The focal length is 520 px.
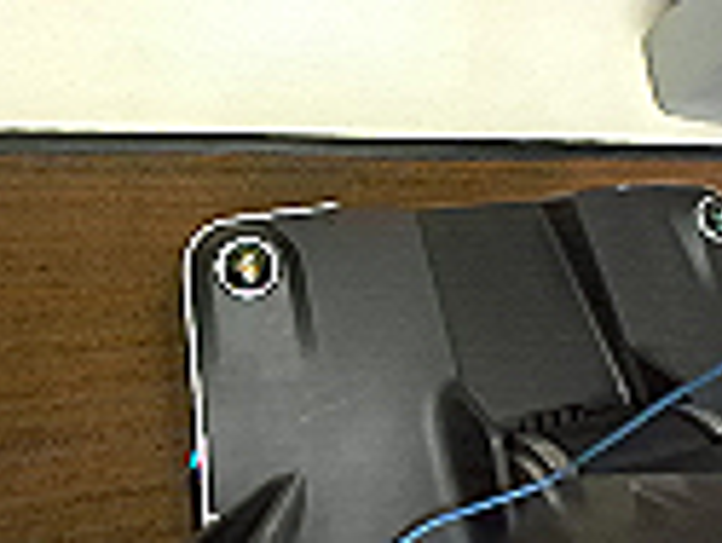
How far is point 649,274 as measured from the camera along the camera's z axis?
0.562 meters

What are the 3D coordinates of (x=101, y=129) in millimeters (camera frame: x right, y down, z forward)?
(-375, -205, 768)

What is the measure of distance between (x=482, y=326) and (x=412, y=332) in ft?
0.304

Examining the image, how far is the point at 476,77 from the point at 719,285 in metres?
0.527

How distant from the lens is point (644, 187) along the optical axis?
60.4 centimetres

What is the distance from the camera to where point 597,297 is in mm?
551

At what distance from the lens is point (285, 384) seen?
17.45 inches

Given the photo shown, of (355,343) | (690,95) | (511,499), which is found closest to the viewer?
(511,499)

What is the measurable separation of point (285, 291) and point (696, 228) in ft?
1.563

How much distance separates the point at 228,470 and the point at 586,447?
0.896 feet

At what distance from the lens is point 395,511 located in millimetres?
417

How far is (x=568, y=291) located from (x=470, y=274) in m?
0.115

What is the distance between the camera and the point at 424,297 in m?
0.495

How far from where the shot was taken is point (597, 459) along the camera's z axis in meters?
0.375

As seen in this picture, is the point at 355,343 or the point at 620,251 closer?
the point at 355,343

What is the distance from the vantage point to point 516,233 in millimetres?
593

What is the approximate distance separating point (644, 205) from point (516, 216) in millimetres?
145

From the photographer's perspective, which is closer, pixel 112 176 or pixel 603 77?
pixel 112 176

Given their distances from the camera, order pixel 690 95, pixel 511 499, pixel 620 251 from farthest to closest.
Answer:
1. pixel 690 95
2. pixel 620 251
3. pixel 511 499

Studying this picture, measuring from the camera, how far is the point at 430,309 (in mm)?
491

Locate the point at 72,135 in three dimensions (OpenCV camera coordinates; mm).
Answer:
(-412, -194, 759)

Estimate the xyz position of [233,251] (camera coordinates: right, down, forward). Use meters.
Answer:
(-0.111, -0.018, 0.461)

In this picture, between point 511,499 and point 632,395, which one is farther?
point 632,395
